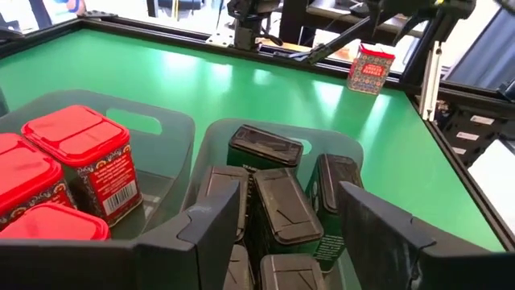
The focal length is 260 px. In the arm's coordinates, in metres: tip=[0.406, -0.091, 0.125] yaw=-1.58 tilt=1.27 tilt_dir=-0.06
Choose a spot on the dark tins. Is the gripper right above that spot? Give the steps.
Dark tins: pixel (278, 202)
Going straight down, the gripper lands at: (266, 249)
Error right in the image ~ 0.008 m
Error up in the image ~ 0.030 m
Image right, in the arm's axes = (cos(yaw), sin(yaw)) = (cos(-1.58), sin(-1.58)) = (-0.009, -1.000)
Image up, in the arm's axes = (-sin(yaw), cos(yaw)) = (1.000, -0.009)
Move = error right * image right + error up * image up = 0.008 * (-0.009, -1.000) + 0.030 * (1.000, -0.009) = (0.030, -0.008) m
New position = tip + move = (0.406, -0.091) + (0.030, -0.008) = (0.436, -0.099) m
Length of the move = sqrt(0.030**2 + (-0.008)**2) = 0.031 m
Lined up (within 0.02 m)? 0.031 >= 0.02, so no
